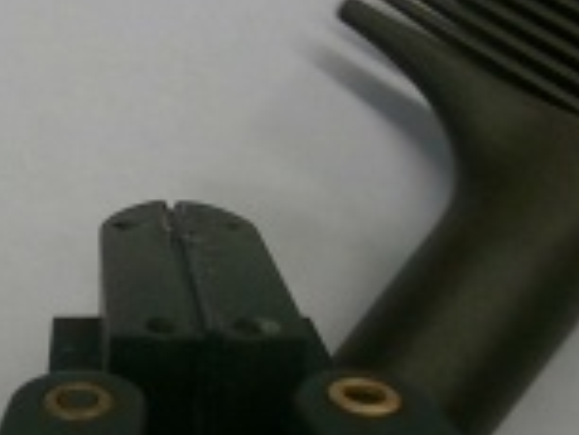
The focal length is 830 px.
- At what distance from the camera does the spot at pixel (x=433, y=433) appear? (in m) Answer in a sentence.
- The range from the camera to the spot at pixel (x=433, y=433) is 0.069 meters.
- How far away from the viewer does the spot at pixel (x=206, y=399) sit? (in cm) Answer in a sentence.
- The depth of the spot at pixel (x=206, y=399) is 7.4 centimeters.
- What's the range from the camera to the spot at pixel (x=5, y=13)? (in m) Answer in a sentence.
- Seen from the camera, the spot at pixel (x=5, y=13) lies at a depth of 0.125 meters.
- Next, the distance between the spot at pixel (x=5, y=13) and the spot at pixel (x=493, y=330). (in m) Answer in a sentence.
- The spot at pixel (x=5, y=13) and the spot at pixel (x=493, y=330) are 0.084 meters apart.
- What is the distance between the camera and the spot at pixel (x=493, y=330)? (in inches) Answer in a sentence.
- From where the picture was taken, the spot at pixel (x=493, y=330) is about 3.9 inches away.
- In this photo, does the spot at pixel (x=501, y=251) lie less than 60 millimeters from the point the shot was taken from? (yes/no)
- no
